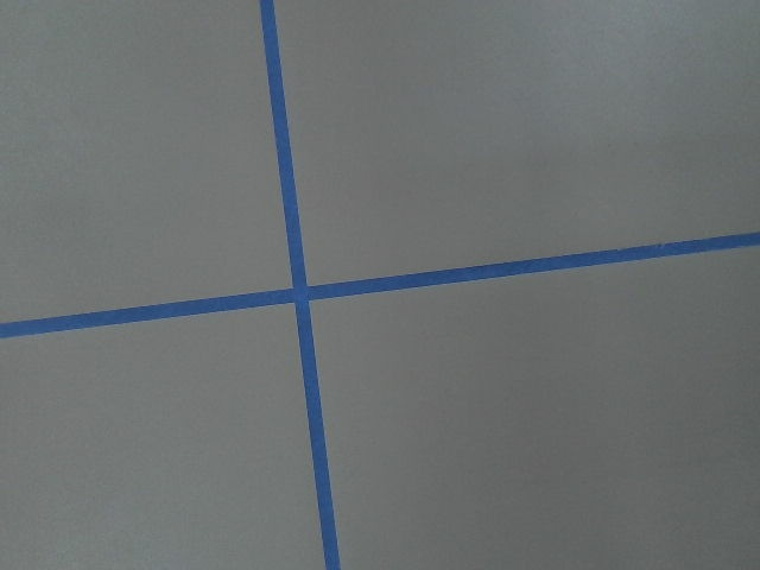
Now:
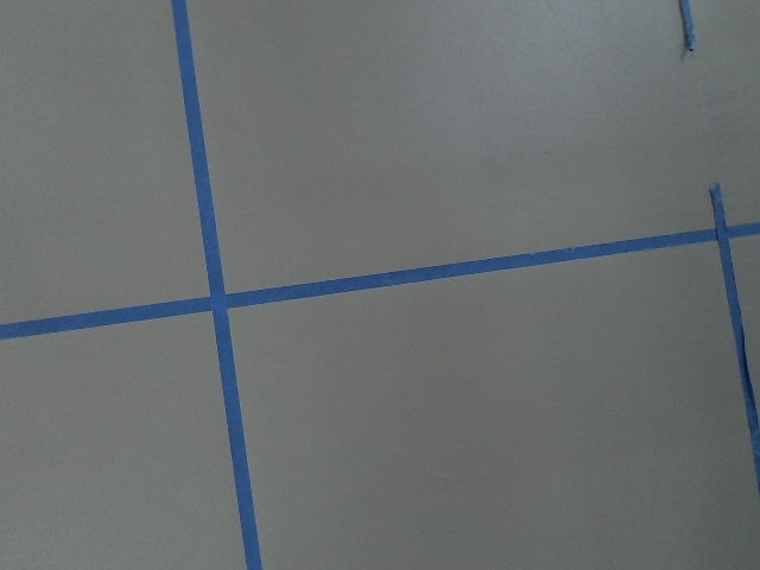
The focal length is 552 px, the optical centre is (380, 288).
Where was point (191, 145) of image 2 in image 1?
[276, 139]
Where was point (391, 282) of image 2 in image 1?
[472, 276]
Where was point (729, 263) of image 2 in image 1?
out of view
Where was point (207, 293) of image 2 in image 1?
[289, 285]
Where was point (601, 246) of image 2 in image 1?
[694, 242]
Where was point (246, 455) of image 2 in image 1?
[325, 446]
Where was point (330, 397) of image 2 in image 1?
[409, 391]
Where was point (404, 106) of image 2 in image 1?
[488, 97]
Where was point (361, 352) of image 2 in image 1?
[441, 347]
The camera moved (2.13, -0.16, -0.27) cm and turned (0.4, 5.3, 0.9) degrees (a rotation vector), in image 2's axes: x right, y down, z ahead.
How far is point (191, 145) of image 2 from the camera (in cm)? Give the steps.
Same point in image 1: (276, 139)
Lens distortion: small
Without the rotation = (276, 139) rotated by (-0.4, -5.3, -0.9) degrees = (220, 142)
Disparity in x = 220 - 191 = 29 px
Pixels from centre = 220 - 380 = -160 px
Depth = (focal length × move right - pixels from centre × move ahead) / disparity = (552 × 2.13 - (-160) × (-0.27)) / 29 = (1175.76 - 43.2) / 29 = 1132.56 / 29 = 39.1 cm
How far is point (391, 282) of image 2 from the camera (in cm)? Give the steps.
Same point in image 1: (472, 276)
Lens distortion: small
Without the rotation = (472, 276) rotated by (-0.4, -5.3, -0.9) degrees = (420, 279)
Disparity in x = 420 - 391 = 29 px
Pixels from centre = 420 - 380 = 40 px
Depth = (focal length × move right - pixels from centre × move ahead) / disparity = (552 × 2.13 - 40 × (-0.27)) / 29 = (1175.76 - (-10.8)) / 29 = 1186.56 / 29 = 40.9 cm
